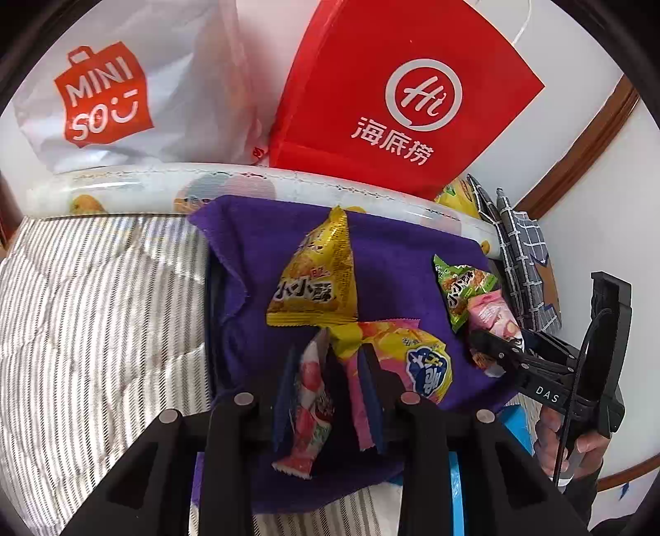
### how much farther is the purple cloth at pixel 395,264 compared to the surface at 206,244
Reply in plain English.
With the surface at 206,244 set to zero depth, the purple cloth at pixel 395,264 sits at 2.7 inches.

### how much farther is the yellow packet at pixel 317,280 compared to the pink-and-yellow bag at pixel 404,358
Reply in plain English.
With the pink-and-yellow bag at pixel 404,358 set to zero depth, the yellow packet at pixel 317,280 sits at 1.4 inches.

### how much farther is the surface at 289,327 compared to the surface at 226,298
Reply in plain English.
With the surface at 226,298 set to zero depth, the surface at 289,327 sits at 1.0 inches.

### how much farther is the surface at 346,132 compared to the surface at 380,73
Reply in plain English.
With the surface at 380,73 set to zero depth, the surface at 346,132 sits at 2.2 inches.

### how much farther is the surface at 489,242 compared to the surface at 335,481
Reply in plain English.
With the surface at 335,481 set to zero depth, the surface at 489,242 sits at 8.9 inches.

### For the log: distance between the yellow packet at pixel 317,280 and the purple cloth at pixel 395,264? Reply in plain English.
The Euclidean distance from the yellow packet at pixel 317,280 to the purple cloth at pixel 395,264 measures 4.7 inches.

### how far is the pink-and-yellow bag at pixel 404,358 from the surface at 289,327 in real life
Reply in plain English.
Straight-line distance, the surface at 289,327 to the pink-and-yellow bag at pixel 404,358: 3.4 inches.

